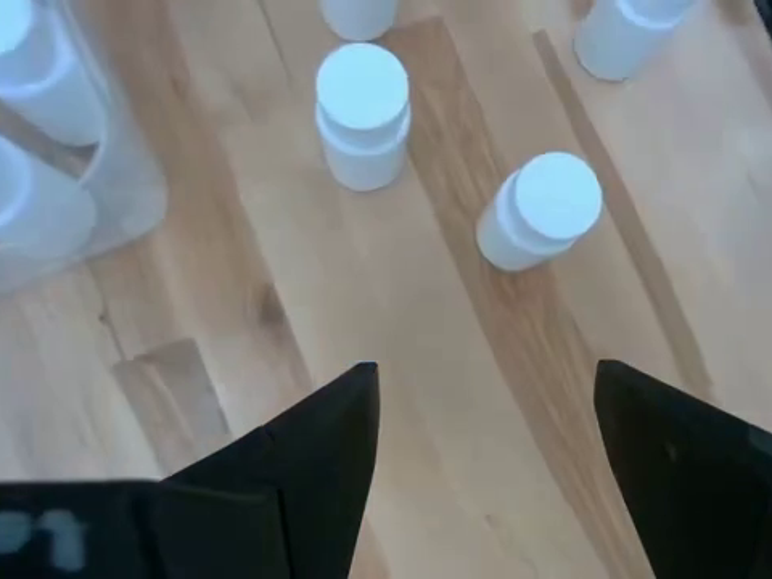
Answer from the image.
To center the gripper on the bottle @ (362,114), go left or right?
Left.
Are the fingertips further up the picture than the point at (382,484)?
Yes.
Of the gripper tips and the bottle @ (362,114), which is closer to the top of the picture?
The bottle @ (362,114).
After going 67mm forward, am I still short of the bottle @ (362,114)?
Yes.
